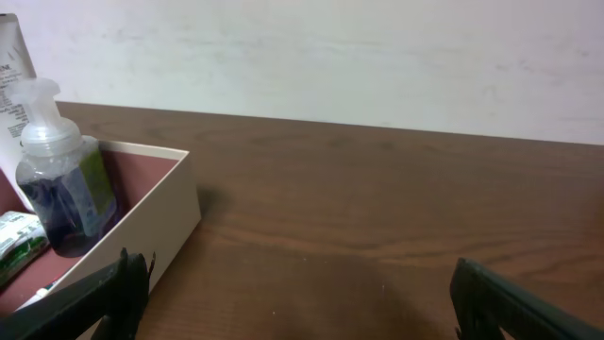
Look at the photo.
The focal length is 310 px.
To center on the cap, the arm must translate left.
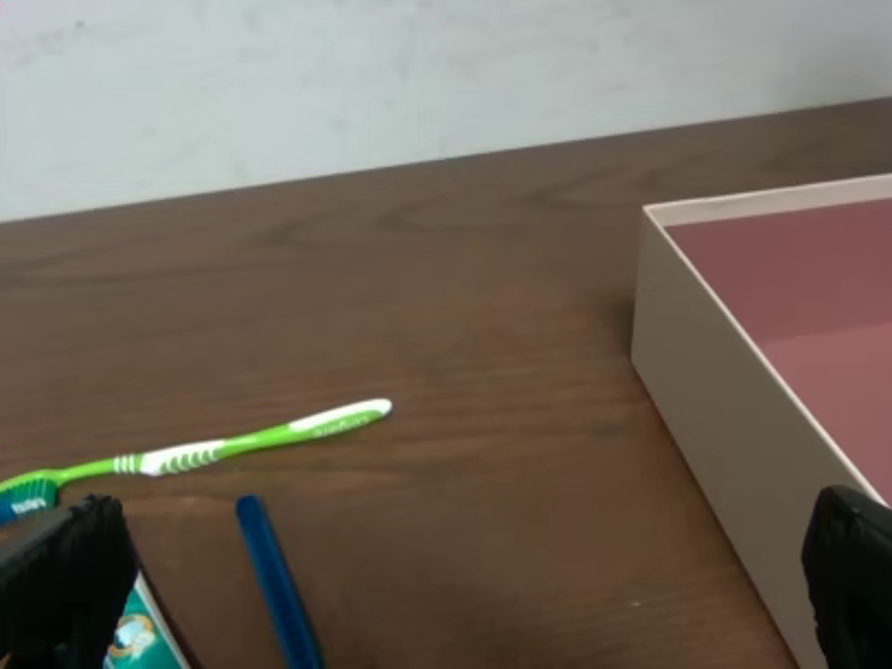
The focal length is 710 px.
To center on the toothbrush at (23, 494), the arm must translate left.
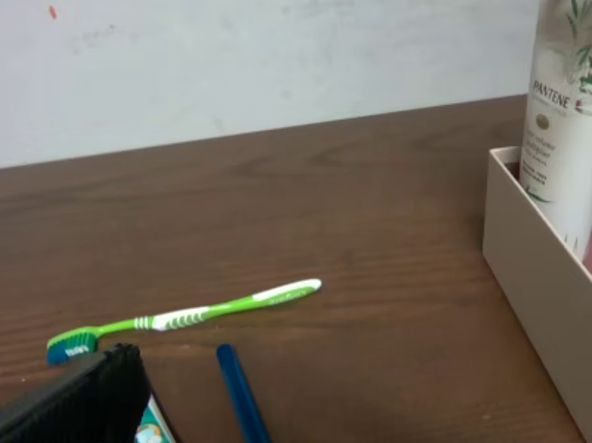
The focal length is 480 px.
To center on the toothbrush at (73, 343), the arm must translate left.
